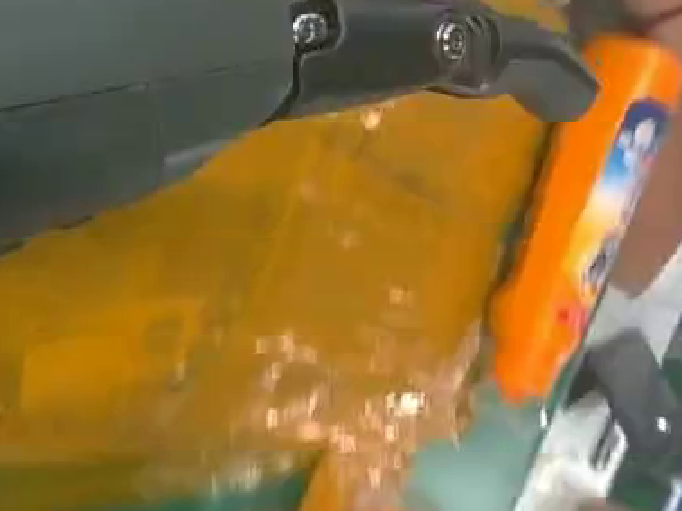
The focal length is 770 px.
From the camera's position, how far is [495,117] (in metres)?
0.486

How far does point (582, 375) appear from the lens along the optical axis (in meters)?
0.877

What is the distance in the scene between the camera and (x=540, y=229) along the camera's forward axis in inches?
21.01

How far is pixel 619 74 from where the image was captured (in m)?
0.519
